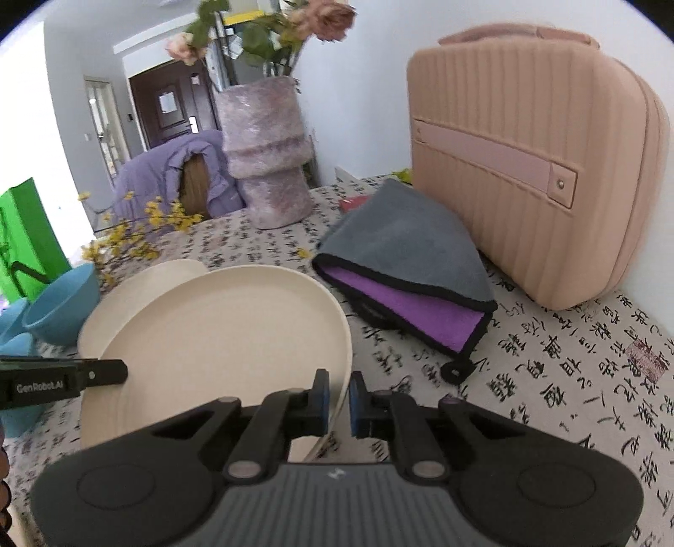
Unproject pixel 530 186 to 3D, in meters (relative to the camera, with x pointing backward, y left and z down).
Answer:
(-0.207, -0.156, -0.096)

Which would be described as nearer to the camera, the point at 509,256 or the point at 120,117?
the point at 509,256

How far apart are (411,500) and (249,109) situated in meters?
0.47

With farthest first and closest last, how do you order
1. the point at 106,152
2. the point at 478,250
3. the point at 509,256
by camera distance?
the point at 106,152 → the point at 478,250 → the point at 509,256

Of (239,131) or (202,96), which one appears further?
(202,96)

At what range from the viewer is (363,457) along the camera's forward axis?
0.18m

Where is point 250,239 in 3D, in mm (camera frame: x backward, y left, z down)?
(-481, 141, -104)

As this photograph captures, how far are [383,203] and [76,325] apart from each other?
0.42 m

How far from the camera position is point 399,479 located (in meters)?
0.05

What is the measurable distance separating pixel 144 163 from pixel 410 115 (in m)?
1.04

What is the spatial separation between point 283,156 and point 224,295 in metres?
0.29

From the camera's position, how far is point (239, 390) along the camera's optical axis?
7.32 inches

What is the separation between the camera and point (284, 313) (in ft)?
0.68

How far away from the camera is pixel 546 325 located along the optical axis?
9.60 inches

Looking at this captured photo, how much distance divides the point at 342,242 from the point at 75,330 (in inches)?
14.71

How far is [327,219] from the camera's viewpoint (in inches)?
19.08

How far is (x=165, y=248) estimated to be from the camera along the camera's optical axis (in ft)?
1.74

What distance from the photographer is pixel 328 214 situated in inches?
19.55

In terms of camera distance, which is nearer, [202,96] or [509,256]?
[509,256]

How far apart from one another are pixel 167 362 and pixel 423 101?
383mm

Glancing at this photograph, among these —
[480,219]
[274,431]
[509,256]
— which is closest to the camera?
[274,431]

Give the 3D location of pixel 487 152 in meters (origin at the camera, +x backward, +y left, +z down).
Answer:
(-0.243, -0.139, -0.142)

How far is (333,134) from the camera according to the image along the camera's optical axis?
1.35 m
